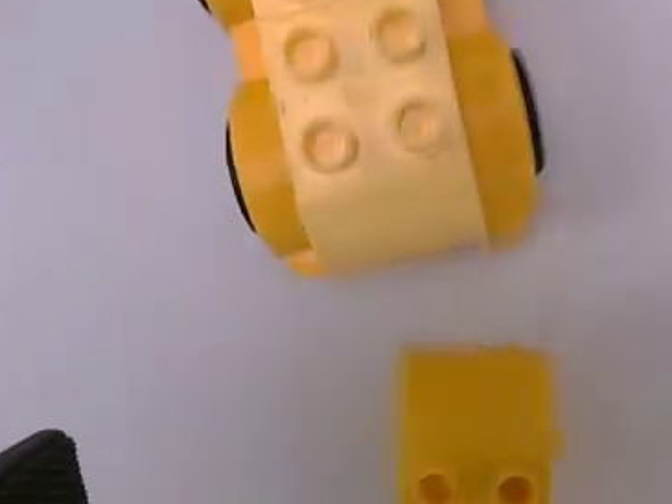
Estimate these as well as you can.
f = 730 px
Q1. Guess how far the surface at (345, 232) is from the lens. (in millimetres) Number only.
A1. 131

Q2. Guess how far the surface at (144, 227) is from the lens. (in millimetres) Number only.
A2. 175

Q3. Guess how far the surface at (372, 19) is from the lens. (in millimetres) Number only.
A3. 122

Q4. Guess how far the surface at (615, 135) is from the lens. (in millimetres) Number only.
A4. 156

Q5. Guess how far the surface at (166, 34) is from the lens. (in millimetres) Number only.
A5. 170

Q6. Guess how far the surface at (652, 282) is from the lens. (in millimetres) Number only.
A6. 158

